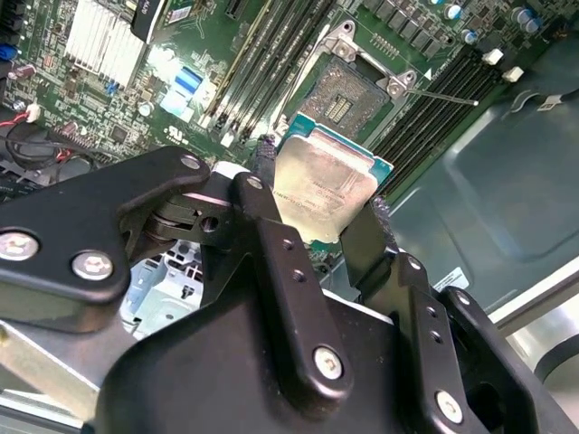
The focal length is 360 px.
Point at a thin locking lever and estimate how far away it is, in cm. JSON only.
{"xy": [443, 96], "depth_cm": 25.6}
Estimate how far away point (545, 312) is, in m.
0.166
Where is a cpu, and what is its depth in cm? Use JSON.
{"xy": [326, 186], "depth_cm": 14.4}
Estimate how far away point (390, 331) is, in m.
0.090
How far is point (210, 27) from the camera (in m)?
0.239
